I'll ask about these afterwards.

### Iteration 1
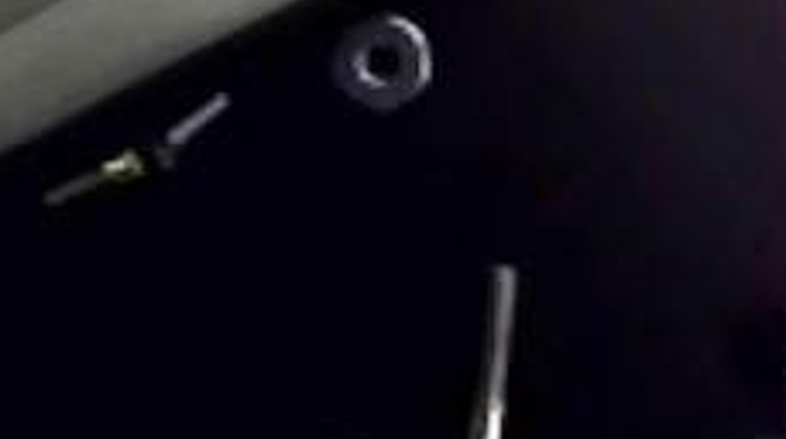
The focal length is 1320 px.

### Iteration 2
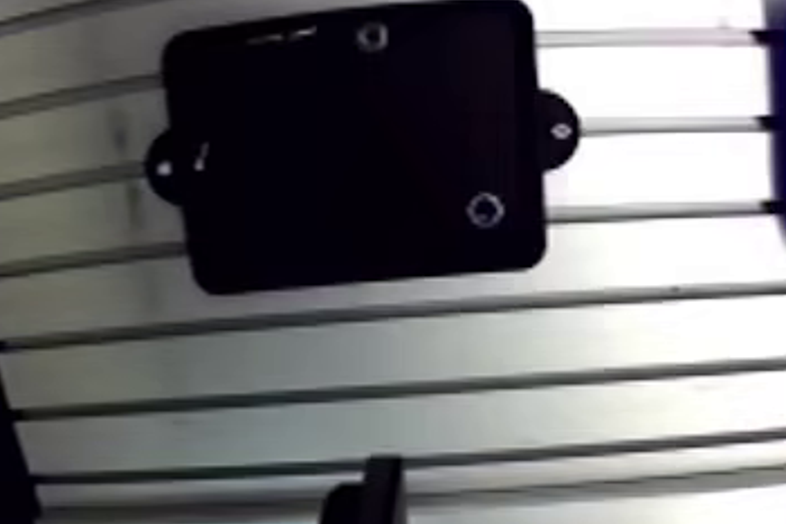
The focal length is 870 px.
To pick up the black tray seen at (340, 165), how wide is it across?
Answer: 0.152 meters
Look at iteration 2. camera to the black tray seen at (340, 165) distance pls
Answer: 0.458 meters
